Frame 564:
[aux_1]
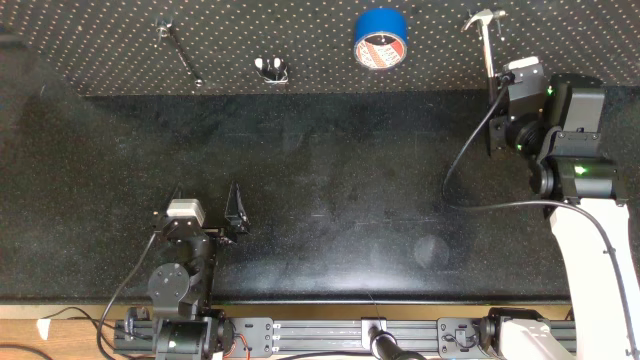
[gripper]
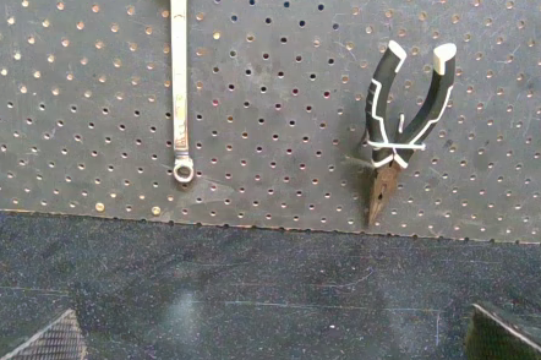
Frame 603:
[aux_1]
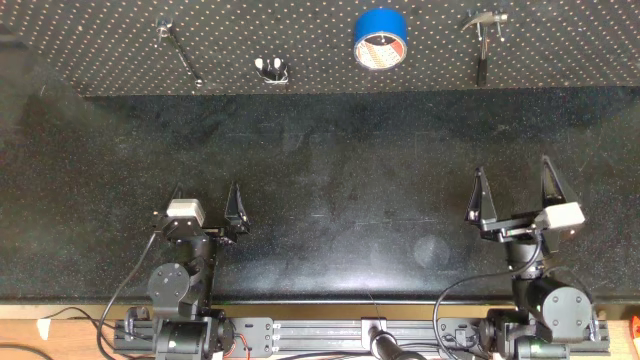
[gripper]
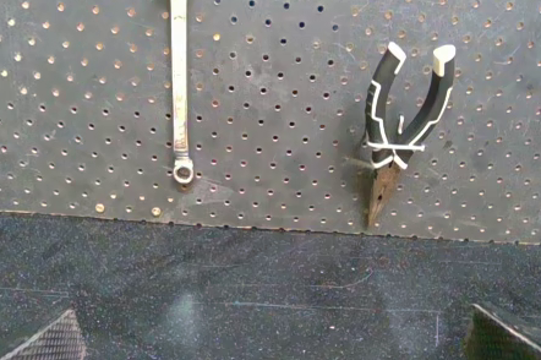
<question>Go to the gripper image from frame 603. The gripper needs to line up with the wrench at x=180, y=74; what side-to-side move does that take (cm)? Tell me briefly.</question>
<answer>8.1 centimetres left, approximately.</answer>
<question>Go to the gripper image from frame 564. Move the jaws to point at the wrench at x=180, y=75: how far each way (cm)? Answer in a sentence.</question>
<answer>Move 8.1 centimetres left and 1.2 centimetres up.</answer>
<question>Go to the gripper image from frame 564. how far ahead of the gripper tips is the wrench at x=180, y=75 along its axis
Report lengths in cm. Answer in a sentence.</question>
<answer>That'd be 24.3 centimetres.</answer>
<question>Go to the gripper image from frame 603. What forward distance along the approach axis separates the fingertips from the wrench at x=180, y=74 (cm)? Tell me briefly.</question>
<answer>Around 24.3 centimetres to go.</answer>
